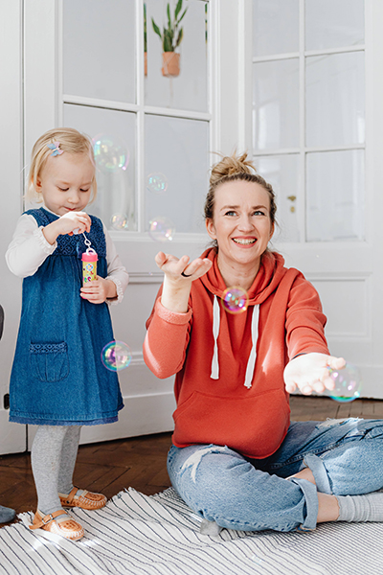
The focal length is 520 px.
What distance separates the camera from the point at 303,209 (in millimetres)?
2781

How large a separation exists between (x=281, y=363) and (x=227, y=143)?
1.20 m

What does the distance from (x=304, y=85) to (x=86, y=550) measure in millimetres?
2438

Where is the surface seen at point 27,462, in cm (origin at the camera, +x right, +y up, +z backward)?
(-54, -57, -170)

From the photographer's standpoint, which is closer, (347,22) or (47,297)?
(47,297)

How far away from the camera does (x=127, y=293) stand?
1963 mm

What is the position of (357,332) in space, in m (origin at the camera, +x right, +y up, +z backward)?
(0.86, -0.23, -2.68)

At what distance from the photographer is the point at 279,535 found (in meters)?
1.17

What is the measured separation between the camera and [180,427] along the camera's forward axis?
1.31 metres

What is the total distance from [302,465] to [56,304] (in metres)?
0.75

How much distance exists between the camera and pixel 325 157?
2.75 m

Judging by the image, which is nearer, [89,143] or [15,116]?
[89,143]

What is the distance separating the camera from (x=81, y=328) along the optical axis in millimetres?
1286

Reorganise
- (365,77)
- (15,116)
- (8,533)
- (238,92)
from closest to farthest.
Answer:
1. (8,533)
2. (15,116)
3. (238,92)
4. (365,77)

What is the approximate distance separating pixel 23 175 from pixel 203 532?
1.27 meters

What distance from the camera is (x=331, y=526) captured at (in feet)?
4.00

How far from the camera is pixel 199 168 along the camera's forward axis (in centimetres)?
212

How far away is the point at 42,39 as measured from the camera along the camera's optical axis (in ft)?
5.85

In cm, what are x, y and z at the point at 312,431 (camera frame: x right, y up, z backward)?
(33, -40, -142)

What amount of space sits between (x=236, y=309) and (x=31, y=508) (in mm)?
744

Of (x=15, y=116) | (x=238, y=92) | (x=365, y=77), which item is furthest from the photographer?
(x=365, y=77)

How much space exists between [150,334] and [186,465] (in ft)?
1.09
